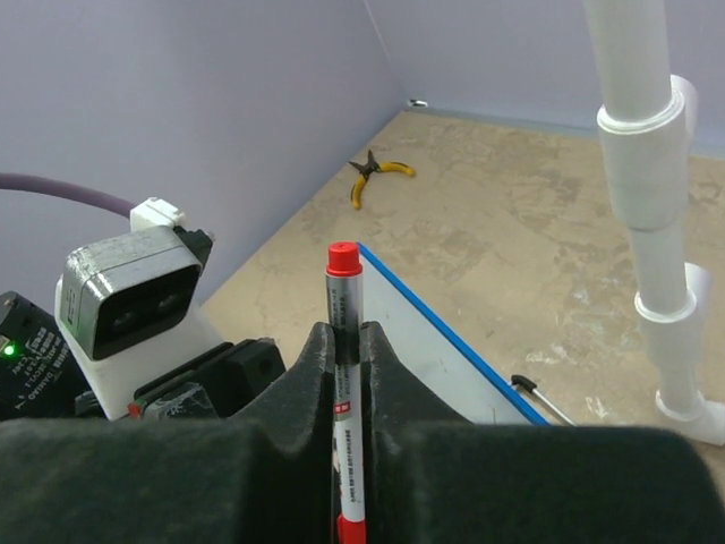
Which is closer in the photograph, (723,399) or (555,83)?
(723,399)

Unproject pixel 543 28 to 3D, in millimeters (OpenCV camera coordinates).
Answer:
(244, -328, 668)

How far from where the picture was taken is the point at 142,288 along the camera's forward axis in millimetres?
173

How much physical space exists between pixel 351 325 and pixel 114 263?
0.092 meters

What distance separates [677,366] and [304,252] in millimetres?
590

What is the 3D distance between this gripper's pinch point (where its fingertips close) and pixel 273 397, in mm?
61

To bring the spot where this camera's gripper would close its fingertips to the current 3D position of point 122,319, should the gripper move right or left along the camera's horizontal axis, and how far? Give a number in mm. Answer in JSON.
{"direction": "left", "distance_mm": 83}

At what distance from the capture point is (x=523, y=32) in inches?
27.29

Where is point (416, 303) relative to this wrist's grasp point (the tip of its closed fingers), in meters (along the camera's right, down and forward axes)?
(0.043, -0.005, 0.213)

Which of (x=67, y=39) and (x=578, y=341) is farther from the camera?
(x=67, y=39)

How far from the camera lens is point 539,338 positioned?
53.3 centimetres

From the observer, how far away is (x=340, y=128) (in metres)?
0.938

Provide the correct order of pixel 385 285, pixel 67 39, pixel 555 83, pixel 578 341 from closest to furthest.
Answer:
pixel 385 285, pixel 578 341, pixel 67 39, pixel 555 83

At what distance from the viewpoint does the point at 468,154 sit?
795 mm

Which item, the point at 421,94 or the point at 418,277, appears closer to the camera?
the point at 418,277

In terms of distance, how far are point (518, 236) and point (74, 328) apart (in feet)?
1.833

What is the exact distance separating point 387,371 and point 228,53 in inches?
31.03

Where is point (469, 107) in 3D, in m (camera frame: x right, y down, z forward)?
(0.192, -0.296, 0.890)

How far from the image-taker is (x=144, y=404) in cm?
17.6

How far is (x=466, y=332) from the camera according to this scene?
57.9 centimetres

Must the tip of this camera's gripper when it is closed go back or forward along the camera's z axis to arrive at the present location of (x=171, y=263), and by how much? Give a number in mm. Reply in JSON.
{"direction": "forward", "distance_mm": 31}

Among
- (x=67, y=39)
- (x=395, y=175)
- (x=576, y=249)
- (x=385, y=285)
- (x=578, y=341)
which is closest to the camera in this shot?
(x=385, y=285)

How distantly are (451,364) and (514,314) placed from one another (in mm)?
265

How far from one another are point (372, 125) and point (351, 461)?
90.0 centimetres

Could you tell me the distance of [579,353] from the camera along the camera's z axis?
1.648 feet

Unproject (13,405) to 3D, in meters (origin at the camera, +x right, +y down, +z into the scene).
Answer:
(-0.156, 0.060, 0.215)

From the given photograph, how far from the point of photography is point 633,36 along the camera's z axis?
18.2 cm
